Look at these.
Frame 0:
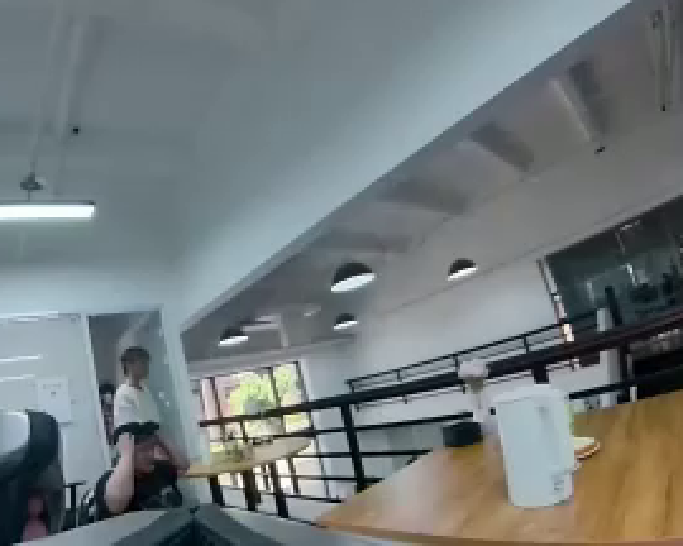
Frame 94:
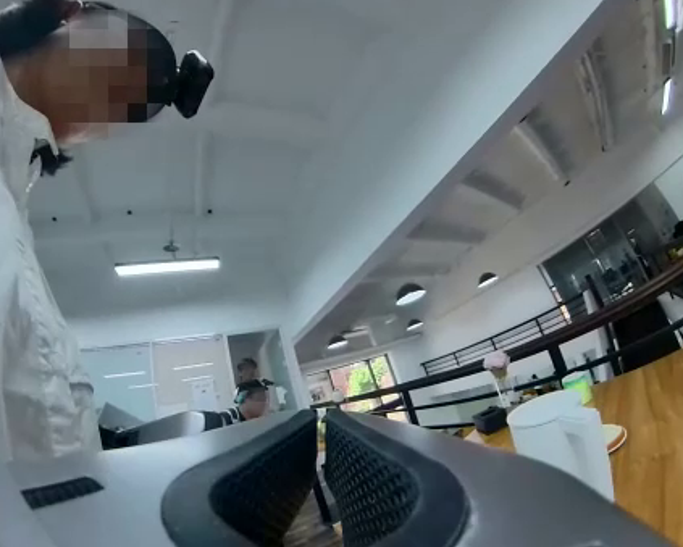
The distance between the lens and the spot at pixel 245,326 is 3.63 m.
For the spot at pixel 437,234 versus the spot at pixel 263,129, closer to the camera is the spot at pixel 263,129.
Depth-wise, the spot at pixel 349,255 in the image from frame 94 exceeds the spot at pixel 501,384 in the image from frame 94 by 1.62 m.
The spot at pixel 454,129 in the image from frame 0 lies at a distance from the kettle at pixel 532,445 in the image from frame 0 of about 1.71 m.
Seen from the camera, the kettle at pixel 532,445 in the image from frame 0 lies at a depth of 0.79 m.
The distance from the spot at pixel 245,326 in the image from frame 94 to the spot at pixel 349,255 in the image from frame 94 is 2.19 m.
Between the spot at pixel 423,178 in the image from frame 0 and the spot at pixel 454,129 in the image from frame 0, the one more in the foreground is the spot at pixel 454,129 in the image from frame 0.
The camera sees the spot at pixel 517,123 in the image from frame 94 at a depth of 1.27 m.
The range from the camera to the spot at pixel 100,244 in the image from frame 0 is 3.63 m.
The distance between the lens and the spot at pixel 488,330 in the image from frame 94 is 6.50 m.
